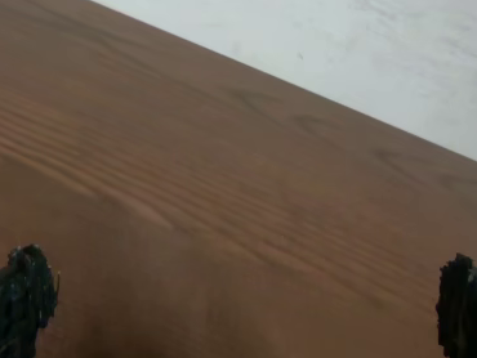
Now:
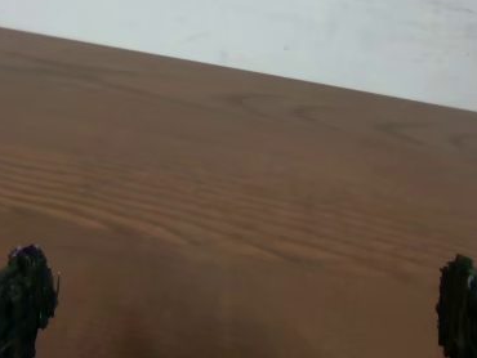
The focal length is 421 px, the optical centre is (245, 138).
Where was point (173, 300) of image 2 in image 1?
[151, 282]
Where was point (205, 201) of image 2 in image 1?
[197, 190]
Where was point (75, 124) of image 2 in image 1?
[79, 85]
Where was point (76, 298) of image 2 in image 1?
[54, 260]
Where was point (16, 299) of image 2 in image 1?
on the gripper
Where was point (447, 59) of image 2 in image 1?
[452, 101]
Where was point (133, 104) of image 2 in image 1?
[140, 78]
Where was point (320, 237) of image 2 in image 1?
[303, 248]
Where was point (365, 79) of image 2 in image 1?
[369, 103]
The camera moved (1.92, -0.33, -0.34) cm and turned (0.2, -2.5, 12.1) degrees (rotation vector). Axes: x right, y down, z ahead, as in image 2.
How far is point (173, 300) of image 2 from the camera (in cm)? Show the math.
Match in image 1: (151, 282)
Lens distortion: small
With the camera's turn undone = (151, 282) rotated by (-0.2, 2.5, -12.1) degrees = (202, 297)
Shift in x = 202 − 173 = 29 px
Pixels from centre = 202 − 245 = -43 px
Depth = (focal length × move right − pixels from centre × move ahead) / shift = (421 × 1.92 − (-43) × (-0.34)) / 29 = (808.32 − 14.62) / 29 = 793.7 / 29 = 27.4 cm
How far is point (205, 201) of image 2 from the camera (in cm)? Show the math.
Match in image 1: (197, 190)
Lens distortion: small
With the camera's turn undone = (197, 190) rotated by (-0.2, 2.5, -12.1) degrees = (227, 198)
Shift in x = 227 − 205 = 22 px
Pixels from centre = 227 − 245 = -18 px
Depth = (focal length × move right − pixels from centre × move ahead) / shift = (421 × 1.92 − (-18) × (-0.34)) / 22 = (808.32 − 6.12) / 22 = 802.2 / 22 = 36.5 cm
